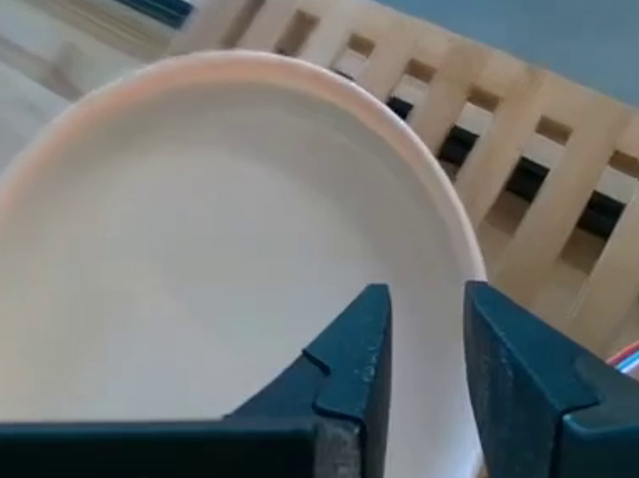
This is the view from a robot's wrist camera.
How far in the gripper's pointing direction does the beige-grey plate at pixel (227, 192) lie beyond the fingertips? Roughly is fine.
90 millimeters.
Sideways distance, fingertips to the beige-grey plate at pixel (227, 192)? Roughly is fine.
64 millimeters to the left.
